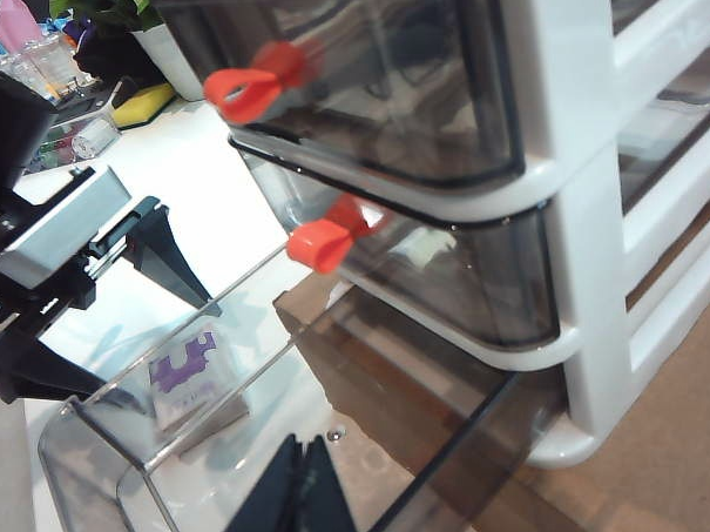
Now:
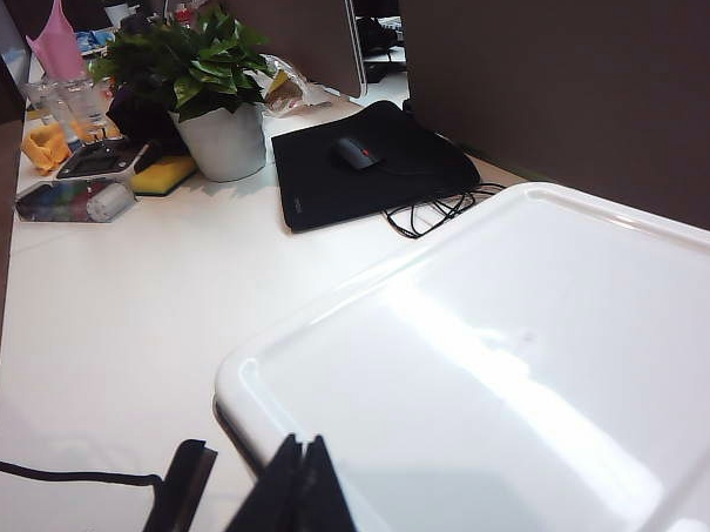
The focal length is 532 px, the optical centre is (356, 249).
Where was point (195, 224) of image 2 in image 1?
[182, 137]
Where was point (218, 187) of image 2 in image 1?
[198, 104]
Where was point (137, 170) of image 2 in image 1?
[116, 106]
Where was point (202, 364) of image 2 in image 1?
[212, 235]
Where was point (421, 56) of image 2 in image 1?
out of view
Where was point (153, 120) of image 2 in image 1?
[120, 54]
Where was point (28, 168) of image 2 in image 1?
hidden
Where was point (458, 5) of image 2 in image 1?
out of view
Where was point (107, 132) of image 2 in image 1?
[79, 81]
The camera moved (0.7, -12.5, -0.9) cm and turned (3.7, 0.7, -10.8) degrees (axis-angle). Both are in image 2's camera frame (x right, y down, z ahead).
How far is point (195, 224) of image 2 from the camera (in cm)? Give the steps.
Match in image 1: (182, 137)
Lens distortion: small
With the camera's turn undone = (182, 137) rotated by (-3.7, -0.7, 10.8) degrees = (198, 141)
Disparity in y = 141 - 224 = -83 px
Pixels from centre = 141 - 249 = -108 px
Depth = (focal length * move down - pixels from centre * move ahead) / disparity = (532 * (-12.5) - (-108) * (-0.9)) / (-83) = (-6650 - 97.2) / (-83) = -6747.2 / (-83) = 81.3 cm
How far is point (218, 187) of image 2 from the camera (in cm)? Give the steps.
Match in image 1: (198, 104)
Lens distortion: small
With the camera's turn undone = (198, 104) rotated by (-3.7, -0.7, 10.8) degrees = (220, 113)
Disparity in y = 113 - 187 = -74 px
Pixels from centre = 113 - 249 = -136 px
Depth = (focal length * move down - pixels from centre * move ahead) / disparity = (532 * (-12.5) - (-136) * (-0.9)) / (-74) = (-6650 - 122.4) / (-74) = -6772.4 / (-74) = 91.5 cm
